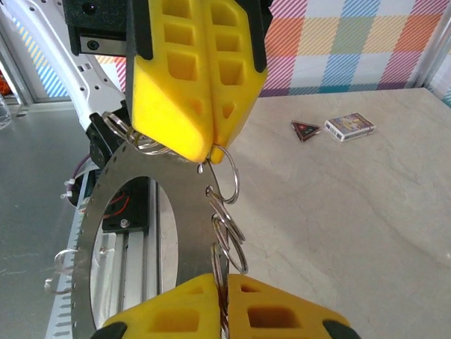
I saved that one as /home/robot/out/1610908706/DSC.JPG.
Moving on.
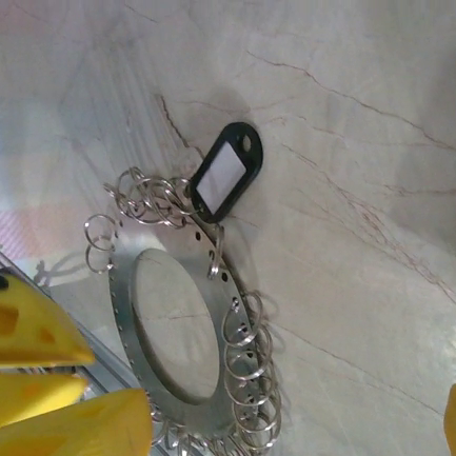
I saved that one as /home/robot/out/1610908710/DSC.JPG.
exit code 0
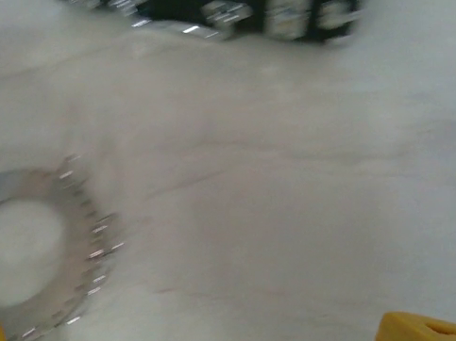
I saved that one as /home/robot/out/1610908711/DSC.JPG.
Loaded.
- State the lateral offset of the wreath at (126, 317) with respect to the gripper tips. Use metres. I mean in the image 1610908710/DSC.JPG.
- Roughly 0.105 m to the left for the wreath at (126, 317).
